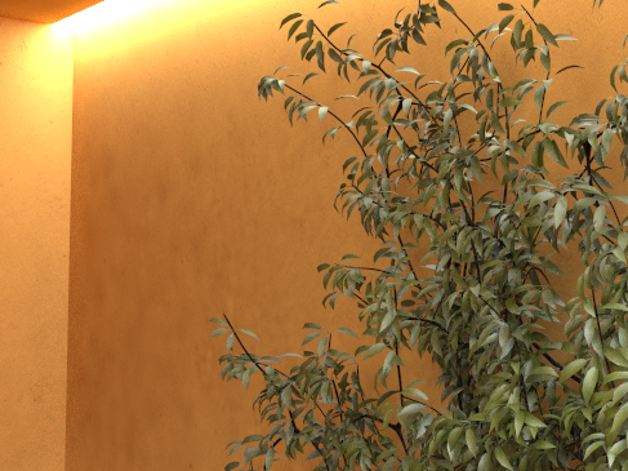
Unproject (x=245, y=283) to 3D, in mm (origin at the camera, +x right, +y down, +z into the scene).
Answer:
(-281, 196, 4686)

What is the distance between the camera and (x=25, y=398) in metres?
6.11

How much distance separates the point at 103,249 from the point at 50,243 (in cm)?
48

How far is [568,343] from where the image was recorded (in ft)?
8.65

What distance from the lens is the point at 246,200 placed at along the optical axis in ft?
15.4

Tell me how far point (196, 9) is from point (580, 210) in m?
2.74

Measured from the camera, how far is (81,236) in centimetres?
613

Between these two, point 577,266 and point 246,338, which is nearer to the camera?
point 577,266

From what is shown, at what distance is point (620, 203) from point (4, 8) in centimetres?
383

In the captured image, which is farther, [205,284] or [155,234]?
[155,234]

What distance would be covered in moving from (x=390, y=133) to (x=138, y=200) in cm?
198

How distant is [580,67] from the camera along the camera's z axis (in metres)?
3.22

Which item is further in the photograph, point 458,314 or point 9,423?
point 9,423

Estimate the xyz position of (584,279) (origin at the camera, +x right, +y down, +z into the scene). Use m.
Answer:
(0.59, 0.10, 2.50)

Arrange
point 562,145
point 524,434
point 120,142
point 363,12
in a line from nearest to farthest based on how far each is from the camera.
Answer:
point 524,434
point 562,145
point 363,12
point 120,142

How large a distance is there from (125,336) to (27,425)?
95 cm

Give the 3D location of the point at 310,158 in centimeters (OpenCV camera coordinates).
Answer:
(-2, -29, 433)

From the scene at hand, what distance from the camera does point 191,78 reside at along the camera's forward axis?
5138 millimetres

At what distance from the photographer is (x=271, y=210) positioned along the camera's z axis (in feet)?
14.9

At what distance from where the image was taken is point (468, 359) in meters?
3.02

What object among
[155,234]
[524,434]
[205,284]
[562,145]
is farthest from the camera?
[155,234]

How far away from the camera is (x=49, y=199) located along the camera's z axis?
20.4ft

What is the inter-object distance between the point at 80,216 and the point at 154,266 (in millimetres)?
940
